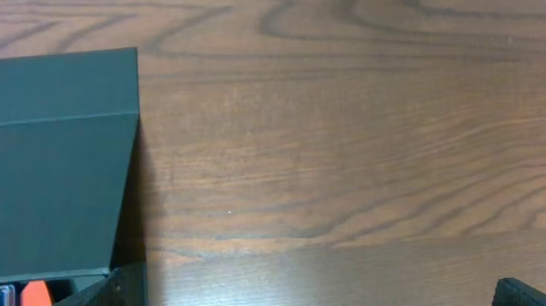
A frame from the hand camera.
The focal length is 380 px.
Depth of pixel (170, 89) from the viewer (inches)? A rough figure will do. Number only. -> 18
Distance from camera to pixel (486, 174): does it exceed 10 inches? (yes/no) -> yes
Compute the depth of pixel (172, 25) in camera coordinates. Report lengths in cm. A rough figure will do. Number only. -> 46
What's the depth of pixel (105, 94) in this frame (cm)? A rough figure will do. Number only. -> 46
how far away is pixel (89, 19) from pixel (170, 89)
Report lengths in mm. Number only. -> 130
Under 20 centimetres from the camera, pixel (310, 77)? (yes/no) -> no
